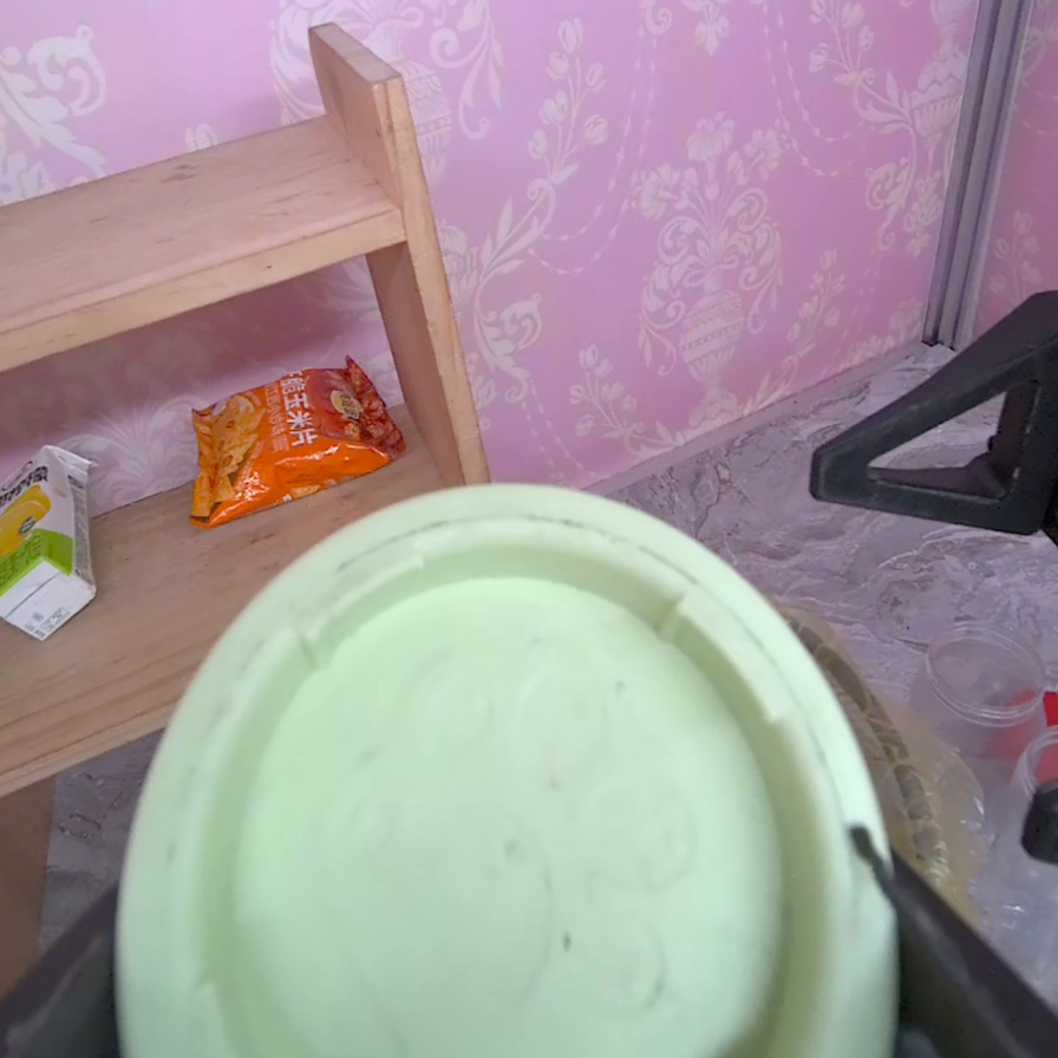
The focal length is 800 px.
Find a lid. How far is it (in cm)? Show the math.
Position in the image: (504, 908)
Endpoints: (137, 818), (879, 818)
Apparent size = 879 - 137 = 742 px
Real size ≈ 7.6 cm
Distance from the camera = focal length × real size / apparent size = 800 × 7.6 / 742 = 8.2 cm
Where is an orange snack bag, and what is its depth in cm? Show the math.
Position in the image: (307, 431)
Endpoints: (199, 469), (384, 404)
Apparent size = √((384 - 199)² + (469 - 404)²) = 196 px
Real size ≈ 13.5 cm
Distance from the camera = focal length × real size / apparent size = 800 × 13.5 / 196 = 55.1 cm
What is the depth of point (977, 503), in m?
0.227
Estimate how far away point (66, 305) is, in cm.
33.2
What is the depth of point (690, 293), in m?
0.808
